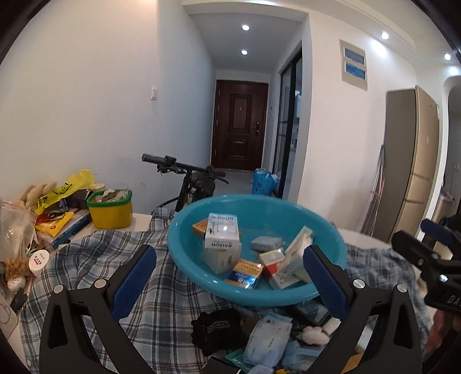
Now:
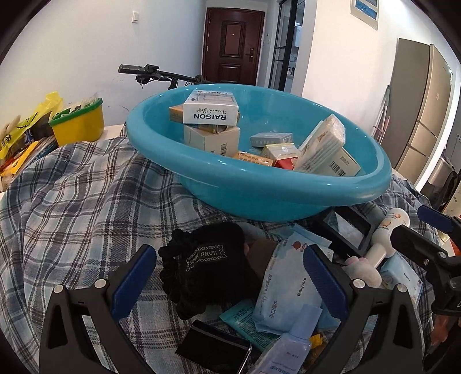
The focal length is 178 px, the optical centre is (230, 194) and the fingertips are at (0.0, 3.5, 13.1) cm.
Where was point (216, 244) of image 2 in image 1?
[224, 320]
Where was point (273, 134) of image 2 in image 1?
[267, 239]
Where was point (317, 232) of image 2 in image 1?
[284, 314]
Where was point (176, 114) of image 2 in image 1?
[197, 231]
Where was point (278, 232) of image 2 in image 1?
[262, 313]
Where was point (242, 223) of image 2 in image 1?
[240, 309]
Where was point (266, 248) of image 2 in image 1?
[253, 322]
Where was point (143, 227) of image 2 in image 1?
[179, 308]
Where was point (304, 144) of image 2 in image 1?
[288, 249]
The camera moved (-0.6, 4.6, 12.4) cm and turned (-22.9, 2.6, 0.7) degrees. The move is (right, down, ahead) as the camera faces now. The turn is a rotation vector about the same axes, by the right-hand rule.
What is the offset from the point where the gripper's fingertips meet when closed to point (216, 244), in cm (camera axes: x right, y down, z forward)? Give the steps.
Same point in image 1: (224, 320)
Lens distortion: too large to triangulate
Estimated depth: about 12.5 cm
Right of the camera = (x - centre x) * depth / focal length = (216 - 230) * 12.5 / 178 = -1.0 cm
Down from the camera = (y - centre y) * depth / focal length = (244 - 194) * 12.5 / 178 = 3.5 cm
From the fingertips = (right, down, depth) - fingertips = (-1.0, 3.5, 12.5) - (0.0, 3.5, 13.1) = (-1.0, 0.0, -0.6) cm
Would closing now pinch that exact spot? yes
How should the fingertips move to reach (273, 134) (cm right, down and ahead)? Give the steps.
Same point in image 1: (267, 239)
Lens distortion: too large to triangulate
Estimated depth: about 29.1 cm
Right of the camera: about 7.5 cm
Down from the camera: about -10.5 cm
From the fingertips = (right, down, depth) - fingertips = (7.5, -10.5, 29.1) - (0.0, 3.5, 13.1) = (7.5, -14.0, 16.0) cm
Would closing now pinch that exact spot? no
